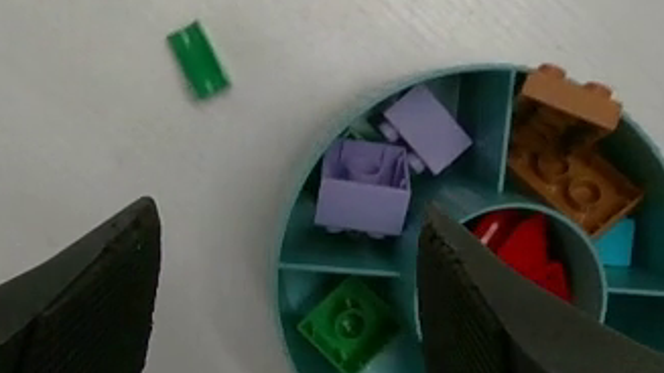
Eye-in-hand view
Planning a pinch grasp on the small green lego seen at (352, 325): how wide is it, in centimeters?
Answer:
Around 3.1 cm, I'd say.
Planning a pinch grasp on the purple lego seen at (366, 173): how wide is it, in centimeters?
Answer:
Around 3.0 cm, I'd say.
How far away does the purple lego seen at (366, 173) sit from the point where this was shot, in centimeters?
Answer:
It's about 29.1 cm away.
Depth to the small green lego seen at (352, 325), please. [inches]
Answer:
About 12.6 in.
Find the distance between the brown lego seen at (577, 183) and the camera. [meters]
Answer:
Somewhere near 0.310 m.
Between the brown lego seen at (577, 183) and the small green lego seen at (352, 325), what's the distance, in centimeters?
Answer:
Looks like 10.5 cm.
